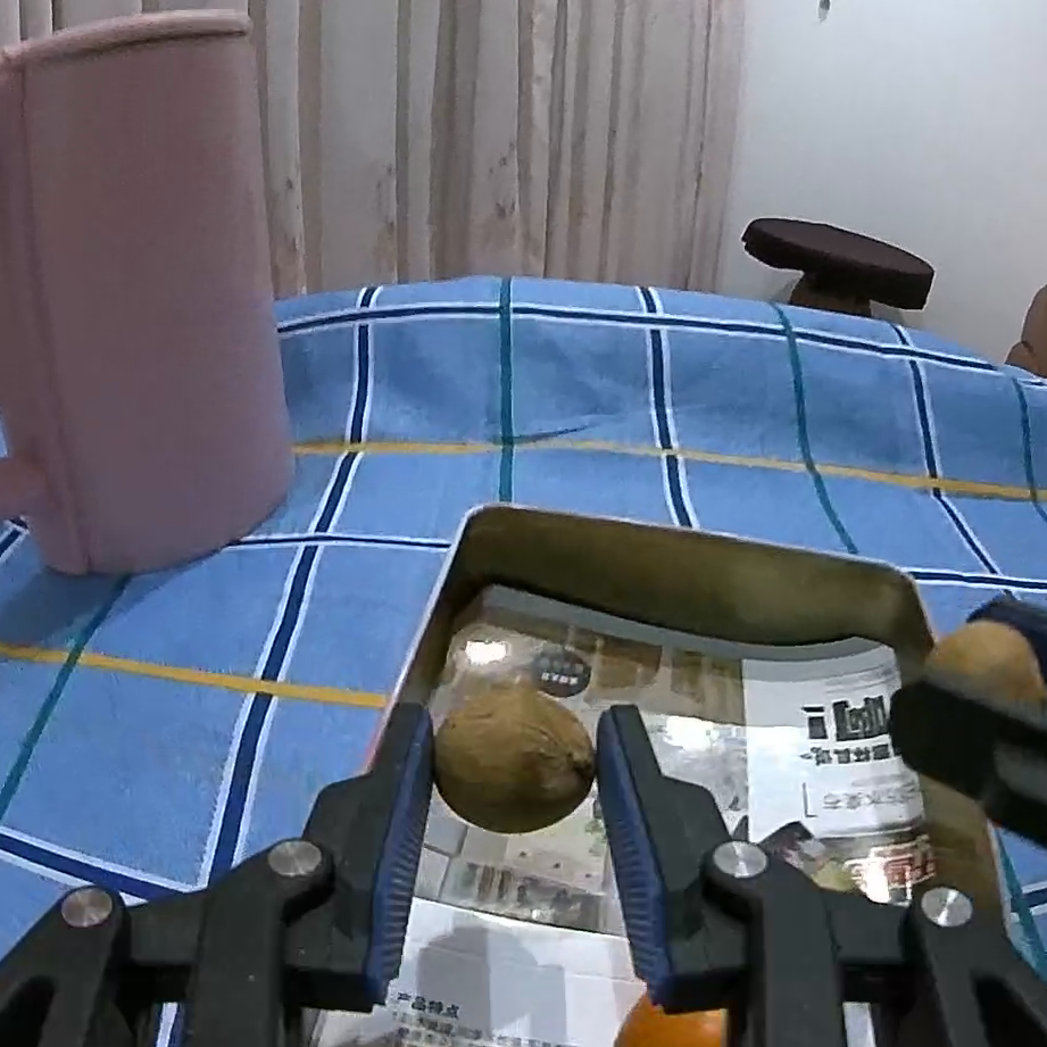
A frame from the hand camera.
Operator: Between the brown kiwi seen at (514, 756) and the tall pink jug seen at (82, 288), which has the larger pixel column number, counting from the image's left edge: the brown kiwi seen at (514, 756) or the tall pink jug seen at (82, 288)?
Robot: the brown kiwi
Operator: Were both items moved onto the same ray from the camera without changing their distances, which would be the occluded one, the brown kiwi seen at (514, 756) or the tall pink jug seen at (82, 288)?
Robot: the tall pink jug
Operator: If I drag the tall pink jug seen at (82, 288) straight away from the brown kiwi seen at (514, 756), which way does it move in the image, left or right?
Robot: left
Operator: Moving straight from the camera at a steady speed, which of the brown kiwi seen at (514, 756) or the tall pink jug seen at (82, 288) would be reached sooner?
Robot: the brown kiwi
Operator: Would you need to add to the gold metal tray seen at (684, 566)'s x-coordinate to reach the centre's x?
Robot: no
